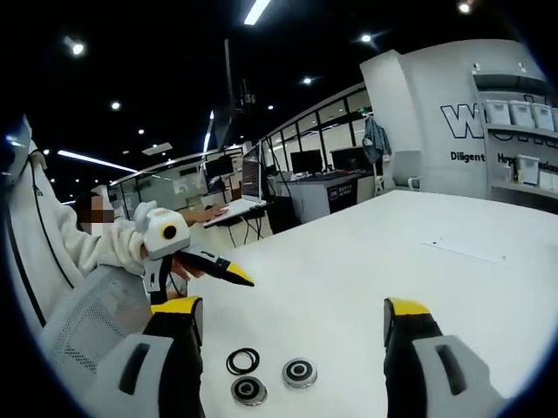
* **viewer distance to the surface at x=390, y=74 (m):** 1.71
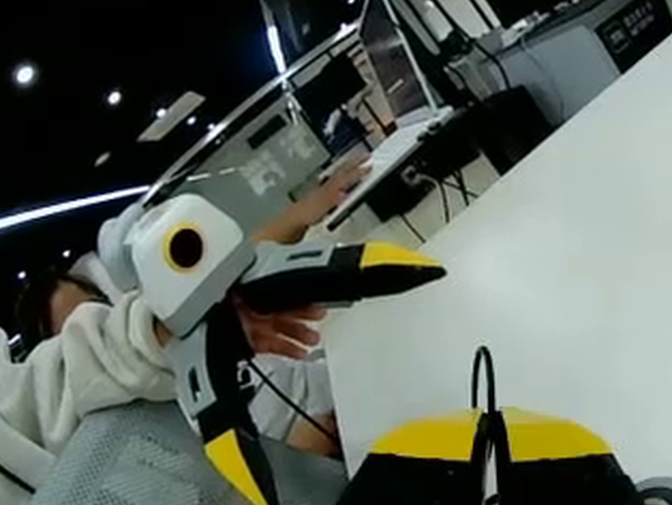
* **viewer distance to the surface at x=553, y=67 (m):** 1.97
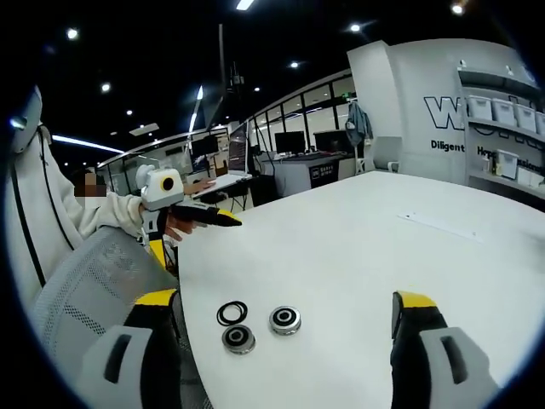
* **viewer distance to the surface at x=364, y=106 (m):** 2.11
